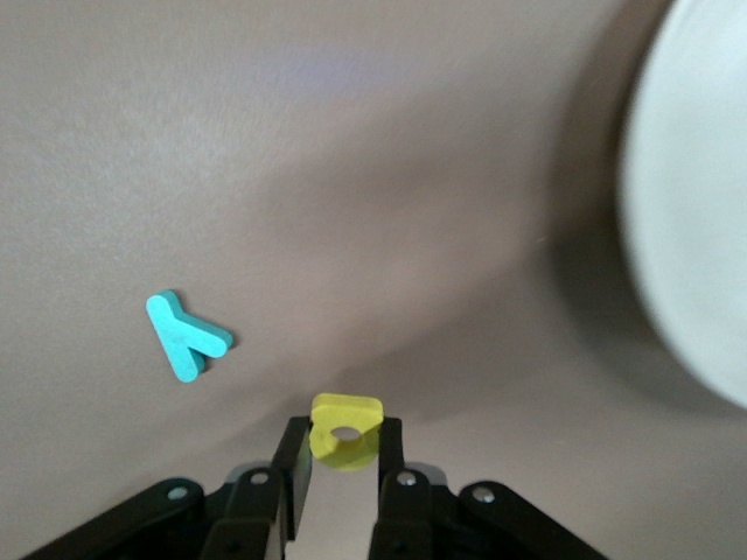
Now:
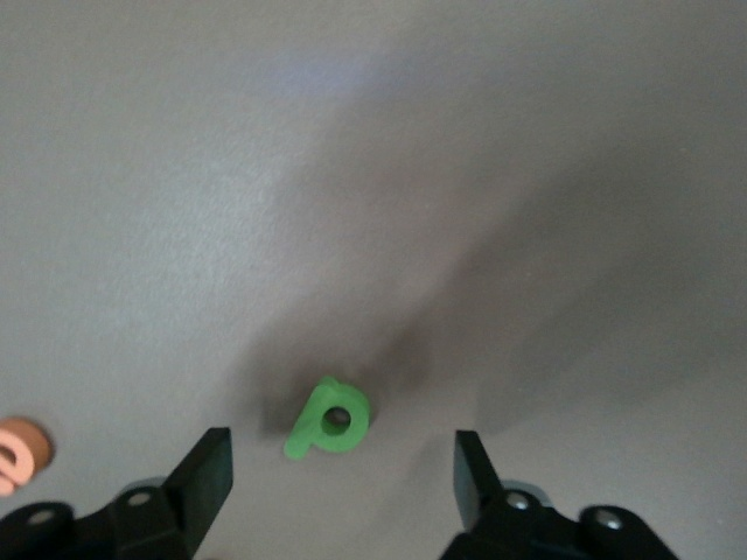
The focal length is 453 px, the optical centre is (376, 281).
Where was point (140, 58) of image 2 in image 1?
[51, 207]
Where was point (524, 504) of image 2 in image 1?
on the gripper
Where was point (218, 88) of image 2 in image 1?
[115, 256]
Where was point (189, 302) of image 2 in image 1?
[30, 410]
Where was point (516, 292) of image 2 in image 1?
[314, 487]
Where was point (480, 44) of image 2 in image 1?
[346, 305]
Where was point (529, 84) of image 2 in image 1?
[374, 346]
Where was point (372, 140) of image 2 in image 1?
[235, 343]
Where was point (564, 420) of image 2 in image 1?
out of view
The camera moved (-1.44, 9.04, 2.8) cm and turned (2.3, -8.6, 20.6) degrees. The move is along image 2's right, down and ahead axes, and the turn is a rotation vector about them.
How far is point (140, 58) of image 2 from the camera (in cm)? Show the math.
In image 1: (51, 207)
Lens distortion: small
Corrected for the turn = (51, 207) rotated by (-2.3, 8.6, -20.6) degrees = (142, 328)
Parallax in y = 328 − 58 = 270 px
Pixels from centre = 328 − 281 = 47 px
Depth = (focal length × move down − pixels from centre × move ahead) ÷ parallax = (453 × 9.04 − 47 × 2.8) ÷ 270 = (4095.12 − 131.6) ÷ 270 = 3963.52 ÷ 270 = 14.7 cm
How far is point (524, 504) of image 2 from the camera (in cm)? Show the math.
In image 1: it moves with the camera, so can't triangulate
Depth ≈ 10.6 cm
